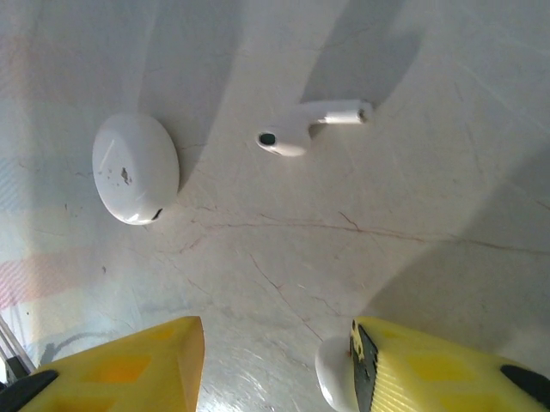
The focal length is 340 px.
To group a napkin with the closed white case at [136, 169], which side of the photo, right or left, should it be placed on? left
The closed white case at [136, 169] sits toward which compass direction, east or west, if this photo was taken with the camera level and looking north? west
